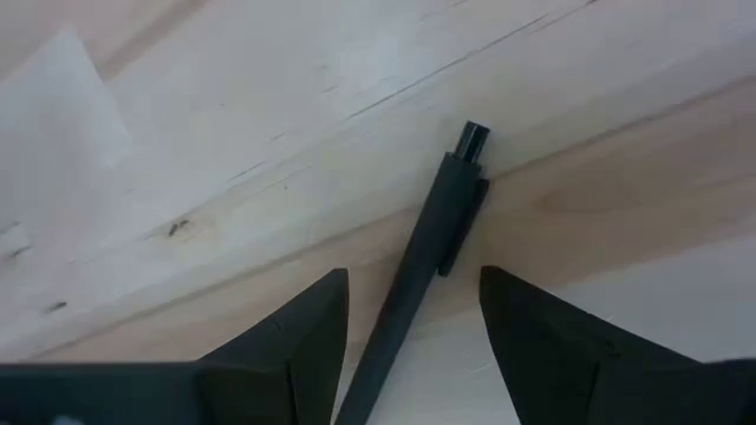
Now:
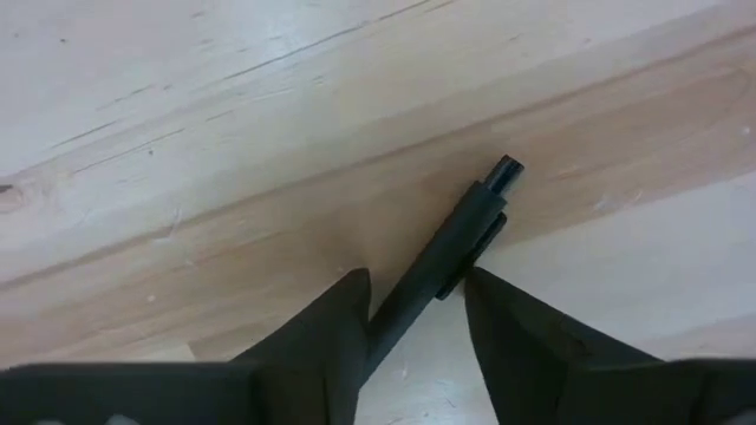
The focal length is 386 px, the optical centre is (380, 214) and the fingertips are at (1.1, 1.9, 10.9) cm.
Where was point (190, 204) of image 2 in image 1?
[317, 231]
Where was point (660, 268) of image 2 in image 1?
out of view
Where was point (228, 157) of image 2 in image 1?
[349, 187]
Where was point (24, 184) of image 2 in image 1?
[195, 219]
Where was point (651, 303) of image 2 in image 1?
out of view
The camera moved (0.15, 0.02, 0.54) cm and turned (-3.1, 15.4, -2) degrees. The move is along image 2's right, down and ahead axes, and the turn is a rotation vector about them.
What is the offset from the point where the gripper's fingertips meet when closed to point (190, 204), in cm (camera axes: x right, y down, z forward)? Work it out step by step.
Match in image 1: (317, 231)
Lens distortion: small, but the shift is too small to rely on once the turn is undone
Estimated depth ~ 10.0 cm
Right of the camera = (x - centre x) * depth / focal length = (190 - 380) * 10.0 / 386 = -4.9 cm
Down from the camera = (y - centre y) * depth / focal length = (204 - 214) * 10.0 / 386 = -0.3 cm
From the fingertips = (right, down, depth) - fingertips = (-4.9, -0.3, 10.0) - (1.1, 1.9, 10.9) = (-6.0, -2.2, -0.9) cm
Would closing now pinch that exact spot? no
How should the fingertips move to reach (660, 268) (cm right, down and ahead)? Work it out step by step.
Match in image 1: out of view, so can't triangulate
Estimated depth ~ 10.6 cm
Right of the camera = (x - centre x) * depth / focal length = (660 - 380) * 10.6 / 386 = 7.7 cm
Down from the camera = (y - centre y) * depth / focal length = (268 - 214) * 10.6 / 386 = 1.5 cm
From the fingertips = (right, down, depth) - fingertips = (7.7, 1.5, 10.6) - (1.1, 1.9, 10.9) = (6.6, -0.4, -0.3) cm
Would closing now pinch that exact spot? no
